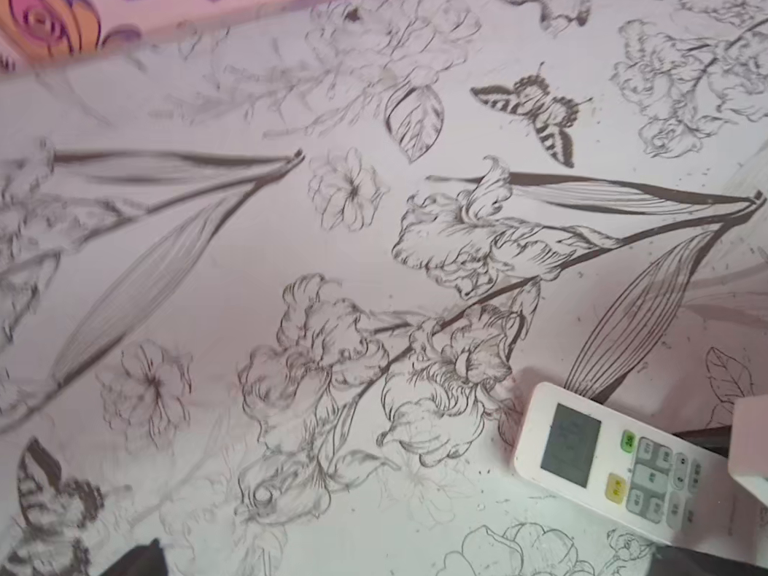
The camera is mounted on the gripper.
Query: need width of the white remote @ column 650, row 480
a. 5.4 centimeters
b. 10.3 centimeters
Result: a.
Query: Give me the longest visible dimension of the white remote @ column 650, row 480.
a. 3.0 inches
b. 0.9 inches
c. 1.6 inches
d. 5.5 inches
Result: d.
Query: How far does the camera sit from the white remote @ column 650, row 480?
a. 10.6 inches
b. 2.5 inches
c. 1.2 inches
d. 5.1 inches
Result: a.
